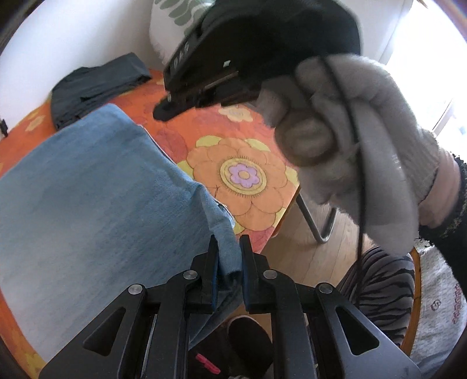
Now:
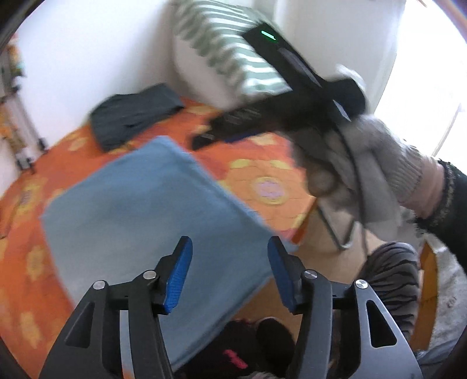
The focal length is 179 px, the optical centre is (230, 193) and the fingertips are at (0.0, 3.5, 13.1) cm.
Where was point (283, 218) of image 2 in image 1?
[260, 213]
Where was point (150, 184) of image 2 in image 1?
[87, 164]
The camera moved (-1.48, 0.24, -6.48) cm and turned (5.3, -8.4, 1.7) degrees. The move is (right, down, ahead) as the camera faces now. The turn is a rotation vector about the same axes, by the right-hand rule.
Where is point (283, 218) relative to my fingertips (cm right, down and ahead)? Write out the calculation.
In image 1: (260, 213)
Lens distortion: too large to triangulate
Depth by eye ≈ 26.1 cm
Right of the camera ≈ 8.1 cm
Down from the camera ≈ 3.8 cm
Offset = (right, down, depth) − fingertips = (8.1, 3.8, 26.1) − (0.0, 3.5, 13.1) = (8.1, 0.3, 13.0) cm
Between the fingers? no
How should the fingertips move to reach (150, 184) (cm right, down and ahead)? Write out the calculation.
In image 1: (87, 164)
Lens distortion: too large to triangulate
Depth by eye ≈ 22.8 cm
Right of the camera ≈ -11.0 cm
Down from the camera ≈ -1.2 cm
Offset = (right, down, depth) − fingertips = (-11.0, -1.2, 22.8) − (0.0, 3.5, 13.1) = (-11.0, -4.7, 9.7) cm
Between the fingers? no
